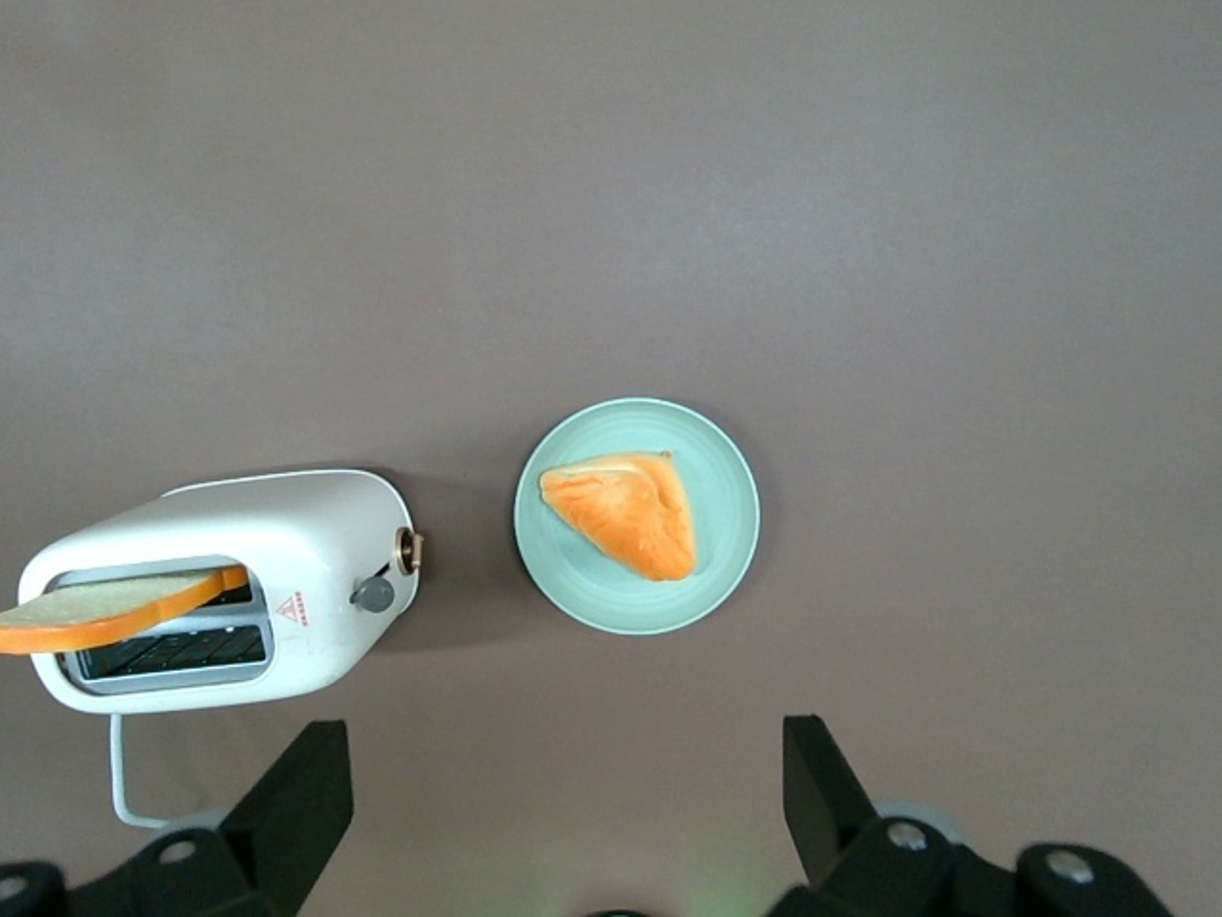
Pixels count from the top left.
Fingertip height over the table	18.3 inches
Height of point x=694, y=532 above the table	0.6 inches
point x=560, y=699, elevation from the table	0.0 inches
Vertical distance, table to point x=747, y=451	0.0 inches
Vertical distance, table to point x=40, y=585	6.4 inches
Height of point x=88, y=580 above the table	6.2 inches
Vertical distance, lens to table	23.9 inches
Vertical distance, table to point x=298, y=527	5.9 inches
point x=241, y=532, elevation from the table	6.2 inches
